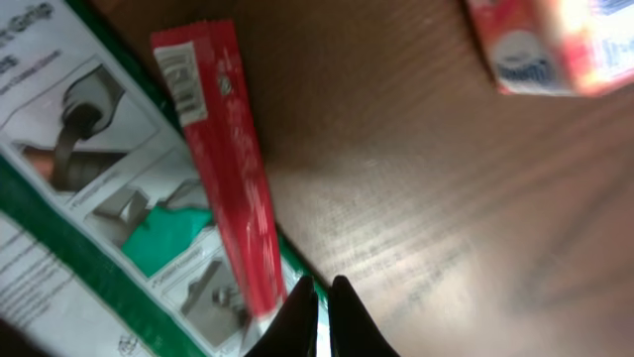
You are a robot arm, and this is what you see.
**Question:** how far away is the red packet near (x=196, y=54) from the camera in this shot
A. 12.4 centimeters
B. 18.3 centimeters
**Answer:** A

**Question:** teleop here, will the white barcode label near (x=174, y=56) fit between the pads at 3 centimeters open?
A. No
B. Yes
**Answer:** B

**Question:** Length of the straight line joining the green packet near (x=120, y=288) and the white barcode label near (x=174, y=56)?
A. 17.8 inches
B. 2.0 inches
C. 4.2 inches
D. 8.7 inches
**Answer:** C

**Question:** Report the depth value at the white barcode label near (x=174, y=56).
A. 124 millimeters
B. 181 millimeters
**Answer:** A

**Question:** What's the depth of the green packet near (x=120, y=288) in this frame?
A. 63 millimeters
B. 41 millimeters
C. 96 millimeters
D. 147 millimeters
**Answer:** D

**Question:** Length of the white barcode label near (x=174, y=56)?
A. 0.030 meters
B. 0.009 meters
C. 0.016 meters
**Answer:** A

